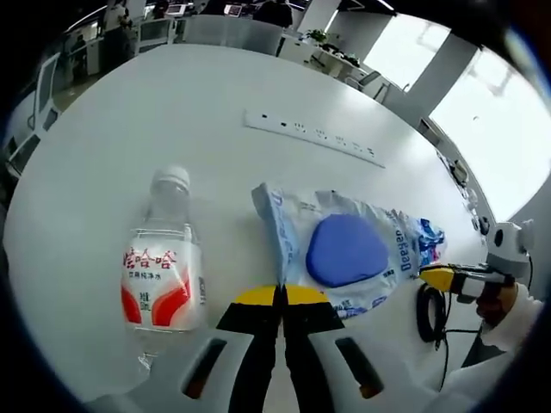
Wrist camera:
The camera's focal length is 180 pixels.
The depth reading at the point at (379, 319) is 152 mm.
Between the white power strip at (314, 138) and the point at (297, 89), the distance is 210 mm.
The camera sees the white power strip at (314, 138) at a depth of 282 mm.
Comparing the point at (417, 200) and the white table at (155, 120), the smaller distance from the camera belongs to the white table at (155, 120).
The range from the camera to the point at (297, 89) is 392 mm.
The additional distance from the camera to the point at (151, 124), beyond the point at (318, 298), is 93 mm.
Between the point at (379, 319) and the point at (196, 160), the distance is 270 mm.
